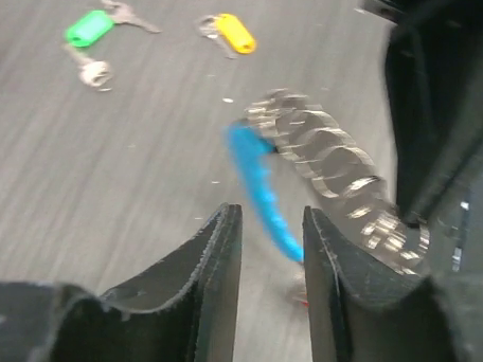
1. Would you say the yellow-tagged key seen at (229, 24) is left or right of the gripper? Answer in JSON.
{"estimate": "left"}
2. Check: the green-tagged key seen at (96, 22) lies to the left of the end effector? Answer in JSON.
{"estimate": true}
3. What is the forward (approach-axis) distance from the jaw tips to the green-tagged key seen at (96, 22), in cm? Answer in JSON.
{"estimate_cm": 26.5}
